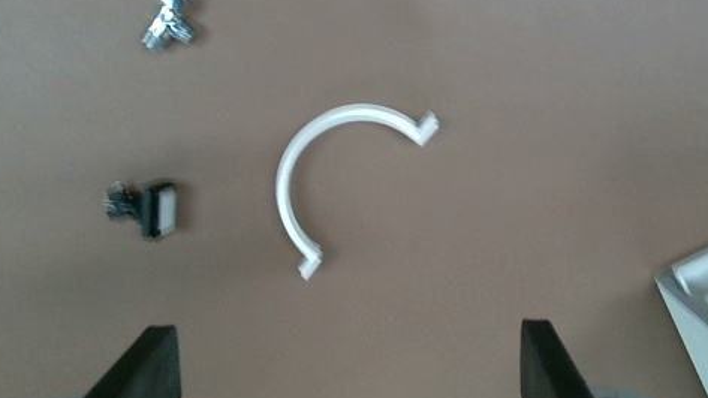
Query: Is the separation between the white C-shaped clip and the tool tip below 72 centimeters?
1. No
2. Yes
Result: 2
